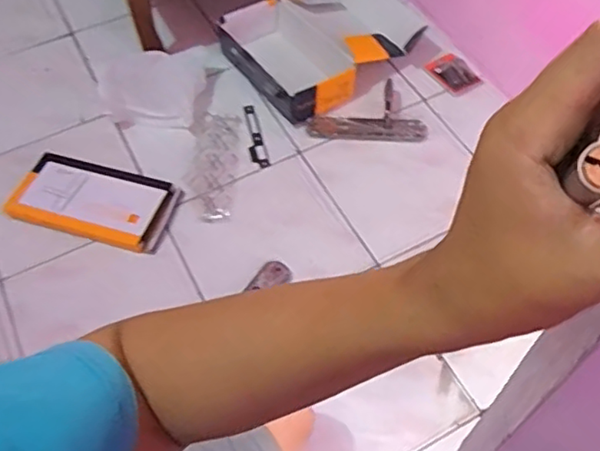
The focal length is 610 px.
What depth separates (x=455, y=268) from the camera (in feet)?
0.776

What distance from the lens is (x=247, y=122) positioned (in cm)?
130.5

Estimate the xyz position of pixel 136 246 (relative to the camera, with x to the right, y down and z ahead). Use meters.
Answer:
(-0.303, 0.039, 1.133)

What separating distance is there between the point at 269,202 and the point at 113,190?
0.309 metres

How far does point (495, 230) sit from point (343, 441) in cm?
76.0

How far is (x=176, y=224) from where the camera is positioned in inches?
45.43

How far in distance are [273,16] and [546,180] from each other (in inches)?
50.33

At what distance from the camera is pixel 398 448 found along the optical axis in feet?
2.979

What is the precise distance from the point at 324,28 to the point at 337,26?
34 mm

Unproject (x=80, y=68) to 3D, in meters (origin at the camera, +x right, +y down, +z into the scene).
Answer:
(-0.528, -0.377, 1.474)

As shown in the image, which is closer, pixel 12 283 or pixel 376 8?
pixel 12 283

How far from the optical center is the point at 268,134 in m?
1.289

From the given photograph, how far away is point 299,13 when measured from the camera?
1399 mm

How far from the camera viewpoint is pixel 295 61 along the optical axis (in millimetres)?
1453

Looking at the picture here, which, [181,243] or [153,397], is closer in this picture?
[153,397]

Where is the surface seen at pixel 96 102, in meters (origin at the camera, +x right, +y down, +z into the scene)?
(-0.441, -0.266, 1.327)

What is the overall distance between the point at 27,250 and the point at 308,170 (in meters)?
0.561

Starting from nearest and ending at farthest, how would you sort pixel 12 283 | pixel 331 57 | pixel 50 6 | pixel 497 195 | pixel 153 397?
pixel 497 195 < pixel 153 397 < pixel 12 283 < pixel 331 57 < pixel 50 6

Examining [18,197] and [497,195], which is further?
[18,197]

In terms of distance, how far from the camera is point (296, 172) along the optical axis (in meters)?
1.212

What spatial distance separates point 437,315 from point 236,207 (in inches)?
37.31

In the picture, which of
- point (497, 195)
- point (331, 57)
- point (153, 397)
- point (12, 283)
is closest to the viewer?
point (497, 195)

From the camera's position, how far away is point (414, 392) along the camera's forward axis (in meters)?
0.942
